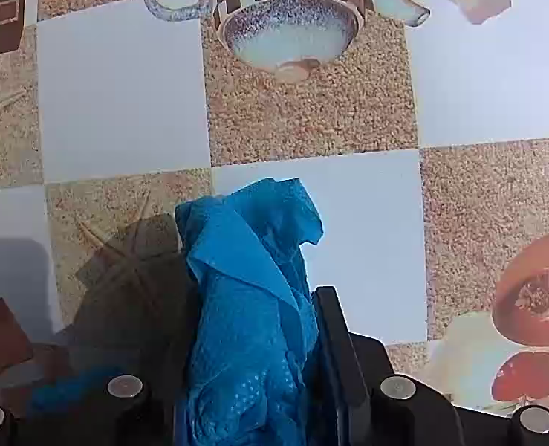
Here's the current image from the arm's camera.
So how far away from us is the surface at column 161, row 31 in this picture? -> 143 mm.
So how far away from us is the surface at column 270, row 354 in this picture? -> 91 mm.
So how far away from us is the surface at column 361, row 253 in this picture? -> 143 mm.
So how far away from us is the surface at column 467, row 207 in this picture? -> 137 mm.
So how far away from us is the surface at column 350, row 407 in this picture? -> 78 mm.
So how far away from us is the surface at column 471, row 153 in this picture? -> 135 mm.
